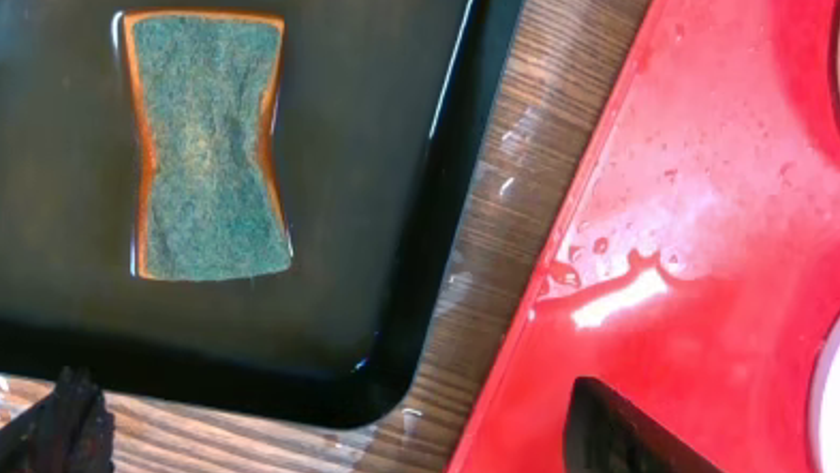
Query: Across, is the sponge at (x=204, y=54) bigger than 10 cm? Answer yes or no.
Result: no
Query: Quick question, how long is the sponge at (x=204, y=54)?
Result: roughly 9.0 cm
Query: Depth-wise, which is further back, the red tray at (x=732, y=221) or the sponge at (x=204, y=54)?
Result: the red tray
